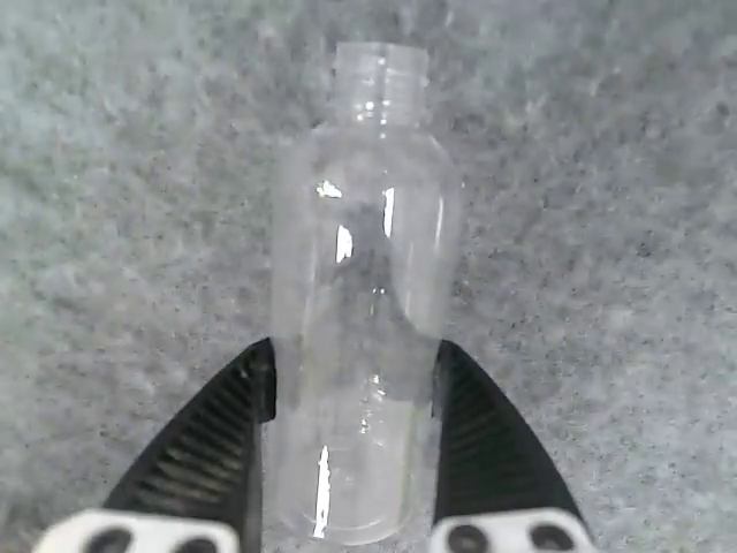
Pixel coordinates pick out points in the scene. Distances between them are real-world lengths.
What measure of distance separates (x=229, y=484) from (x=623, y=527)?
15.6cm

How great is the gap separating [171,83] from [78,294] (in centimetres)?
6.5

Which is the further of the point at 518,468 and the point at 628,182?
the point at 628,182

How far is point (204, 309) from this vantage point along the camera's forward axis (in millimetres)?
150

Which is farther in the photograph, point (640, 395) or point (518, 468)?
point (640, 395)

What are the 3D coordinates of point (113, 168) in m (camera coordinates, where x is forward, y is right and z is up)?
(0.136, -0.069, 0.028)

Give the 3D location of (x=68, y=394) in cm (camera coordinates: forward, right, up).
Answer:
(15.7, -9.3, -3.5)

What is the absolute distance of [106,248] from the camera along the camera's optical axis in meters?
0.143

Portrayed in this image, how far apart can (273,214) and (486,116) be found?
61 millimetres

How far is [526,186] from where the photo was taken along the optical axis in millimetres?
141

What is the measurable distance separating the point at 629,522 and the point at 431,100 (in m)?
0.159

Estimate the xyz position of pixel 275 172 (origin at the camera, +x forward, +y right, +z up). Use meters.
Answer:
(0.136, -0.027, 0.028)

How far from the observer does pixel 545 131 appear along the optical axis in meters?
0.136

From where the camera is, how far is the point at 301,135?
13.2 cm

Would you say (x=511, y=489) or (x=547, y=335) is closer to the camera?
(x=511, y=489)

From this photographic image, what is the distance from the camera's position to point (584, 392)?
164 mm

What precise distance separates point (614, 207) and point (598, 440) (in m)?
0.078

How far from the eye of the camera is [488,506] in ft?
0.270

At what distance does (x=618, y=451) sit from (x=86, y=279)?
173mm

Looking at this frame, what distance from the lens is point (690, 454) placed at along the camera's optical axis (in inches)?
6.83

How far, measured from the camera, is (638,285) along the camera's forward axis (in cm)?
15.1
